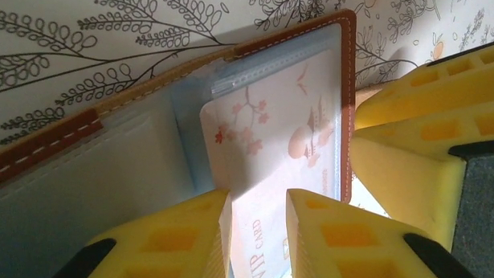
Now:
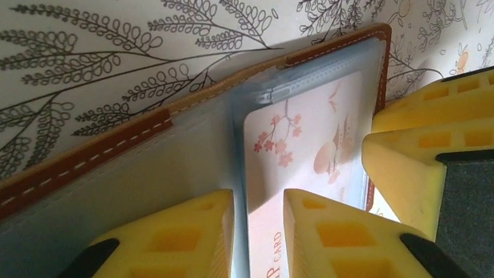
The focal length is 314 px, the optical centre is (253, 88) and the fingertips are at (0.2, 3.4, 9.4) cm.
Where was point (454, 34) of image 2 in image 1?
[426, 24]
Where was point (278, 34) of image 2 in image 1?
[230, 29]
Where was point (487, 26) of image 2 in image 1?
[462, 15]
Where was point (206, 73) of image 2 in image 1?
[151, 72]
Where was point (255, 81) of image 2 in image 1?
[201, 74]
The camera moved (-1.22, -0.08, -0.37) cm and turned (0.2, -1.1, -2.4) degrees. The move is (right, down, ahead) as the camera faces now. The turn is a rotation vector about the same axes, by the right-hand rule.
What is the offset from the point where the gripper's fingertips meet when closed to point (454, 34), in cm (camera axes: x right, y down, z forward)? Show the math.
Match in image 1: (426, 24)
Lens distortion: small
Without the rotation = (426, 24) rotated by (-0.2, 1.1, 2.4) degrees = (436, 32)
Shift in x = 436 - 454 = -18 px
Pixels from centre = 436 - 253 = 183 px
Depth = (focal length × move right - pixels from centre × move ahead) / shift = (314 × (-1.22) - 183 × (-0.37)) / (-18) = (-383.08 - (-67.71)) / (-18) = -315.37 / (-18) = 17.5 cm
Right of the camera = (x - centre x) × depth / focal length = (454 - 253) × 17.5 / 314 = 11.2 cm
Down from the camera = (y - centre y) × depth / focal length = (34 - 88) × 17.5 / 314 = -3.0 cm
From the fingertips = (right, down, depth) - fingertips = (11.2, -3.0, 17.5) - (0.2, 3.4, 9.4) = (11.0, -6.4, 8.1) cm
Is that point where the fingertips would close? no
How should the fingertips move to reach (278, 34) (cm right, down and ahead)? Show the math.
Match in image 1: (230, 29)
Lens distortion: small
Without the rotation = (230, 29) rotated by (-0.2, 1.1, 2.4) degrees = (239, 29)
Shift in x = 239 - 278 = -39 px
Pixels from centre = 239 - 253 = -14 px
Depth = (focal length × move right - pixels from centre × move ahead) / shift = (314 × (-1.22) - (-14) × (-0.37)) / (-39) = (-383.08 - 5.18) / (-39) = -388.26 / (-39) = 10.0 cm
Right of the camera = (x - centre x) × depth / focal length = (278 - 253) × 10.0 / 314 = 0.8 cm
Down from the camera = (y - centre y) × depth / focal length = (34 - 88) × 10.0 / 314 = -1.7 cm
From the fingertips = (right, down, depth) - fingertips = (0.8, -1.7, 10.0) - (0.2, 3.4, 9.4) = (0.6, -5.1, 0.6) cm
Is that point where the fingertips would close? no
